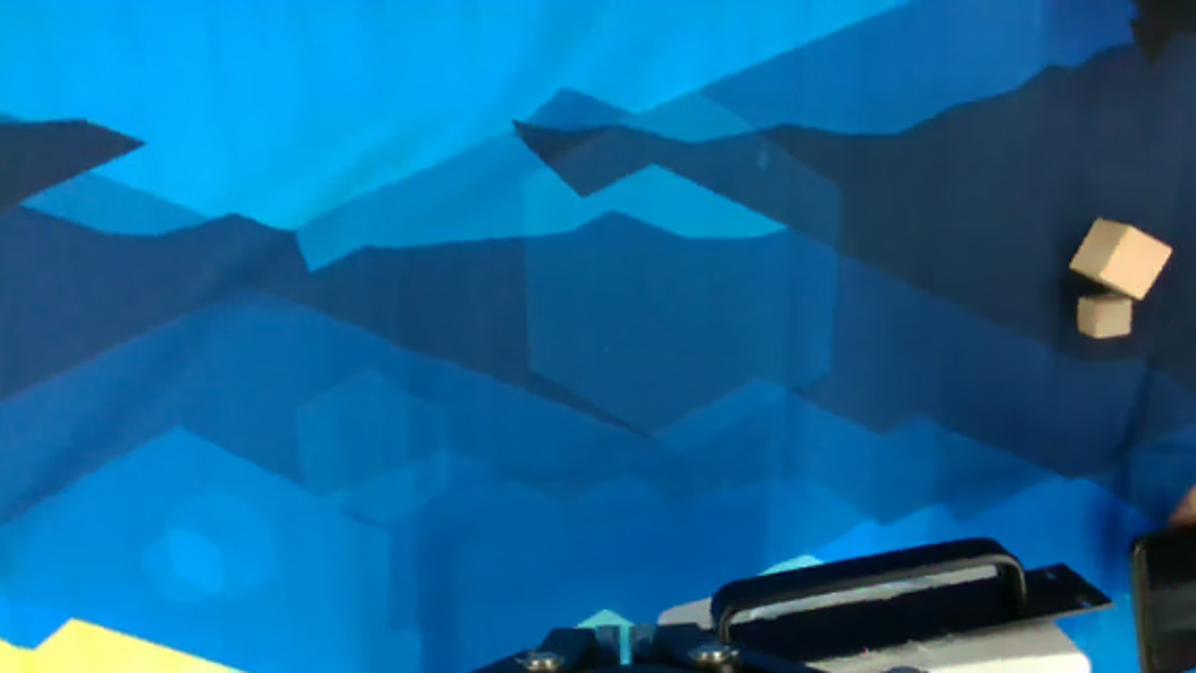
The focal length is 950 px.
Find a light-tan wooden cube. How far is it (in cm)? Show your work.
Location: (1120, 257)
Edges: (1106, 287), (1135, 230)
Size in pixels = √((1135 - 1106)² + (287 - 230)²) = 64 px
Physical size ≈ 3.2 cm
Distance from the camera = focal length · physical size / size in pixels = 950 · 3.2 / 64 = 47.5 cm
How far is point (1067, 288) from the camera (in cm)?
54.0
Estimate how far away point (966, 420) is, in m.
0.557
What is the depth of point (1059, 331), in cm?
54.7
